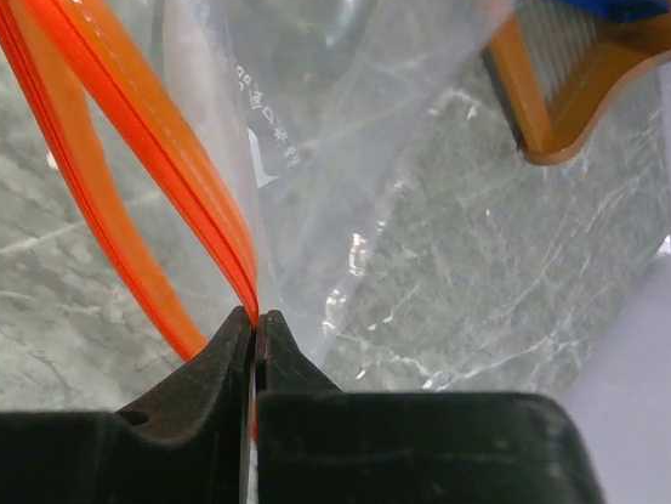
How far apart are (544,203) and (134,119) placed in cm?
41.4

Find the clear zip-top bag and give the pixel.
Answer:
(336,86)

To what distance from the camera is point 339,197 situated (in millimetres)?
302

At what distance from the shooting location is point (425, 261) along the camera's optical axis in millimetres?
367

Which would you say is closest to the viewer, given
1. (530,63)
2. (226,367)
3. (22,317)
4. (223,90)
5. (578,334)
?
(226,367)

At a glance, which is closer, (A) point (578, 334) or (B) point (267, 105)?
(B) point (267, 105)

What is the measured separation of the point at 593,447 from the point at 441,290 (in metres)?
0.318

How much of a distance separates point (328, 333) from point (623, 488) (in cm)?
39.5

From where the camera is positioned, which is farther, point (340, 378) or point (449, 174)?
point (449, 174)

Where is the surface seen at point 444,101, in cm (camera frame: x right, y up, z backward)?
(6.8, 9.6, -34.4)

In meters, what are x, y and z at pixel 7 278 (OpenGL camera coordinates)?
(-0.130, -0.011, -0.195)

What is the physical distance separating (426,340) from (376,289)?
0.237ft

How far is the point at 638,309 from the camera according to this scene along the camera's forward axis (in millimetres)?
664

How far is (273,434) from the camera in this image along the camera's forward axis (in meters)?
0.032

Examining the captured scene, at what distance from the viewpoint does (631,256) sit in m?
0.599

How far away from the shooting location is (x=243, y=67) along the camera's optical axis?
24.4cm

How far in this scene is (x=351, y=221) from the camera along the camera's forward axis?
0.312 metres

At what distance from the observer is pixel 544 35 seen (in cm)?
39.3
